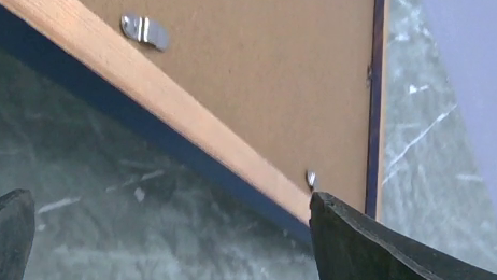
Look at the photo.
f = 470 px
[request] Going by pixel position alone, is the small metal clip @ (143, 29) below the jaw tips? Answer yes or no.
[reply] No.
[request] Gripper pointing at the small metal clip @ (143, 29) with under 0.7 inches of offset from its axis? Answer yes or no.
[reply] no
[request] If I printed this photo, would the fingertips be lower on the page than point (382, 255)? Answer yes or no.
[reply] No.
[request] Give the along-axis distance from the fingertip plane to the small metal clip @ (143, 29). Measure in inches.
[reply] Close to 1.8 inches.
